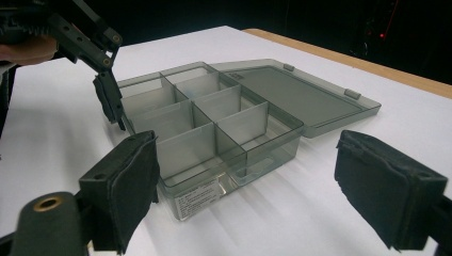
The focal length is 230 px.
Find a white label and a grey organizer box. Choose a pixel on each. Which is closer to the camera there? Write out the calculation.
White label: at (196, 200), depth ≈ 17.2 cm
Grey organizer box: at (212, 133), depth ≈ 21.2 cm
Depths: 17.2 < 21.2
Closer: white label
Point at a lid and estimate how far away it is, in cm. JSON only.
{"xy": [325, 105], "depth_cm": 29.9}
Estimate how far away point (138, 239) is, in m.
0.17
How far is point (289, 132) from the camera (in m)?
0.19
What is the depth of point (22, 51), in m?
0.20
